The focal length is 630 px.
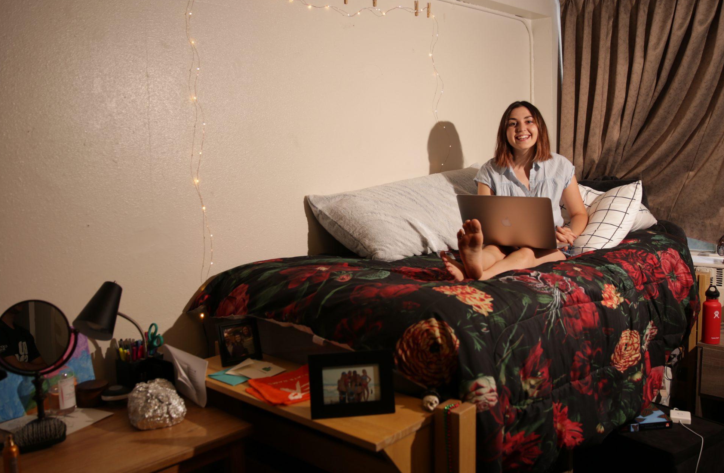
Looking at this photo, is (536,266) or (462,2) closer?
(536,266)

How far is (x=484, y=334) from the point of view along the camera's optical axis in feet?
5.28

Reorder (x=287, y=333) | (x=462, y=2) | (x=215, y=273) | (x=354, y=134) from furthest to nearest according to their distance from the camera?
1. (x=462, y=2)
2. (x=354, y=134)
3. (x=215, y=273)
4. (x=287, y=333)

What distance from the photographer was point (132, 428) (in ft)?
5.74

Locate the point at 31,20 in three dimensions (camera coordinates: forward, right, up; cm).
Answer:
(191, -100, 65)

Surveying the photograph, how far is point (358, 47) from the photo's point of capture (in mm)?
2886

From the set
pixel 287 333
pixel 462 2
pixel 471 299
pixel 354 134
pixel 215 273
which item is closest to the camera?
pixel 471 299

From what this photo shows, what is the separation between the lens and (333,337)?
5.75 ft

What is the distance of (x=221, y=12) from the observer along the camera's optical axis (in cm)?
238

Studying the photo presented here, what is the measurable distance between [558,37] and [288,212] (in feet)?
7.79

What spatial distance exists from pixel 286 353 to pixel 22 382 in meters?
0.77

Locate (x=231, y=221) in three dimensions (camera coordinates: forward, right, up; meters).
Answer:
(2.44, -0.50, 0.06)

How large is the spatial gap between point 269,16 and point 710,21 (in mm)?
2360

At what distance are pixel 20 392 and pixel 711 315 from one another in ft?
8.27

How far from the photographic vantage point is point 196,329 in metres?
2.36

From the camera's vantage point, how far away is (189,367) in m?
1.89

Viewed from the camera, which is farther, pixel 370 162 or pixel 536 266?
pixel 370 162

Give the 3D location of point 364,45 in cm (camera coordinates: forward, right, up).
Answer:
(291, 1, 88)

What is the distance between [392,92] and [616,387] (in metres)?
1.72

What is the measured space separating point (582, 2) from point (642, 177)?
1132mm

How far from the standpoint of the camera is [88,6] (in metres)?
2.03

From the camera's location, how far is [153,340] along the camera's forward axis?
6.98ft
